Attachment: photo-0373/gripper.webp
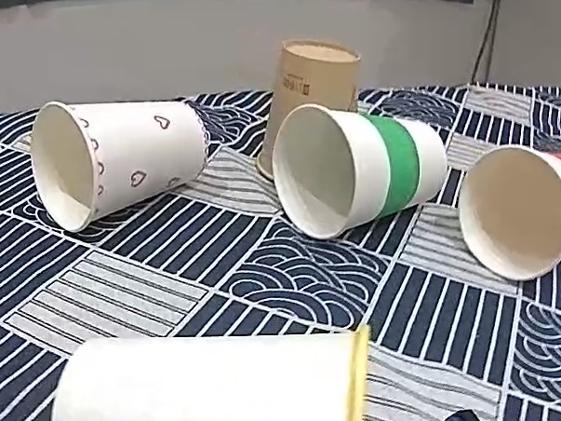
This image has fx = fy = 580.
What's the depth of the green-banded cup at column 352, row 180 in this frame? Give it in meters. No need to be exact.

0.30 metres

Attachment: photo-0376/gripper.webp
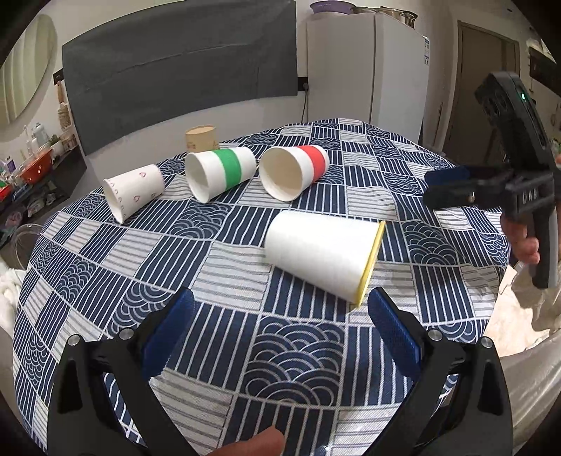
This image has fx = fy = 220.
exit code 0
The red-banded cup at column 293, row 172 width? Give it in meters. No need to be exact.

0.07 metres

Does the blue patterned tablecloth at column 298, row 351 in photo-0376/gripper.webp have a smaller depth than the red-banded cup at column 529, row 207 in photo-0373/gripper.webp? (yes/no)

yes

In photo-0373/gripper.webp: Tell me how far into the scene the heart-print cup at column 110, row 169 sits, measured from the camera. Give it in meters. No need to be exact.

0.30 metres

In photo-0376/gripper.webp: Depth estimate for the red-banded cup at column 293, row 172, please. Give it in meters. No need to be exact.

0.27 metres

